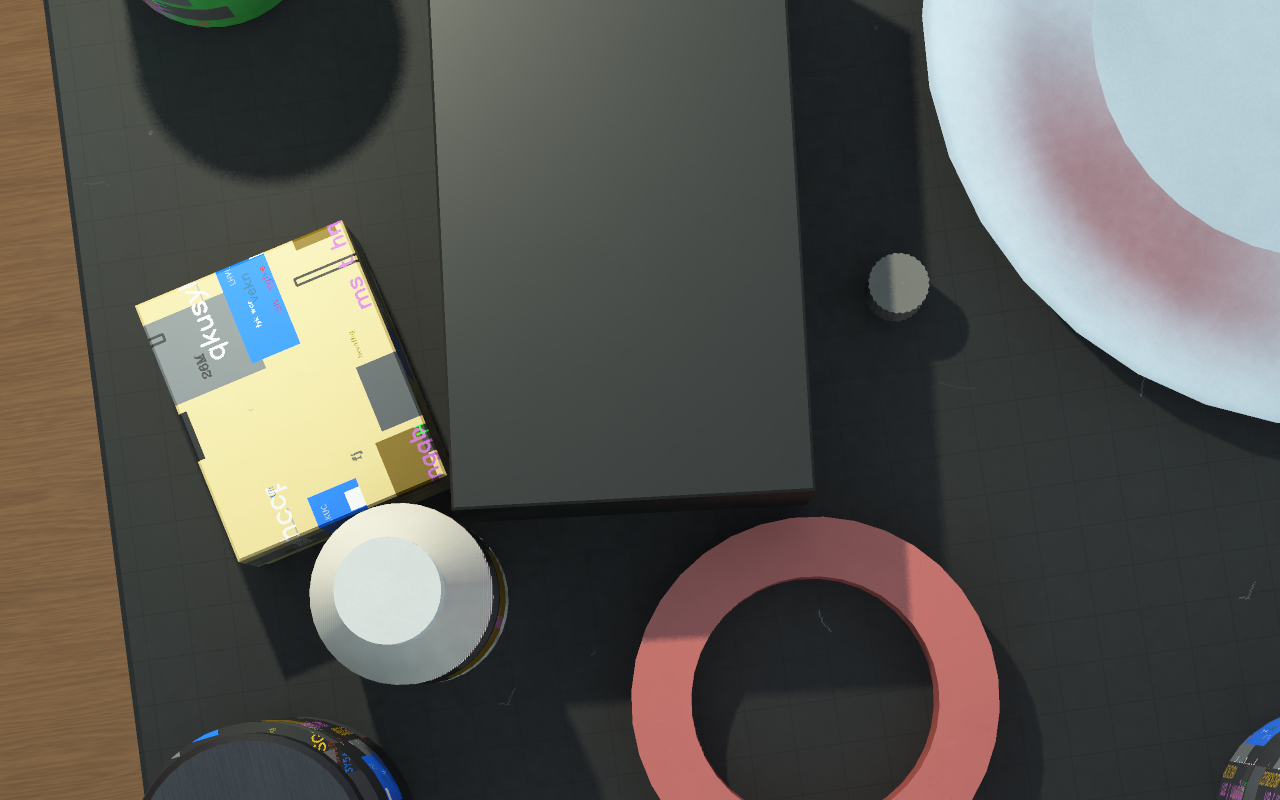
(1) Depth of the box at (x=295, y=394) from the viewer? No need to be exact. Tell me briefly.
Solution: 94 cm.
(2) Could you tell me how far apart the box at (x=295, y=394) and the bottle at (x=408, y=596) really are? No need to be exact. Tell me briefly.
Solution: Around 10 cm.
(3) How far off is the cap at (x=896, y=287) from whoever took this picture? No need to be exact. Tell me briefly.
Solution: Roughly 96 cm from the viewpoint.
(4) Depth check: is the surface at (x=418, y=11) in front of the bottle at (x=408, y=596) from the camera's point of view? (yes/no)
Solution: No.
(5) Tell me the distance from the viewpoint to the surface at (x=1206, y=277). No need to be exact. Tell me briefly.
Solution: About 97 cm from the camera.
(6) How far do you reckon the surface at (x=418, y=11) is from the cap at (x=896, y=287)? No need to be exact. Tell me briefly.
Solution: About 18 cm apart.
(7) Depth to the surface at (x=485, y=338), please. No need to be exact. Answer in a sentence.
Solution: That's 91 cm.
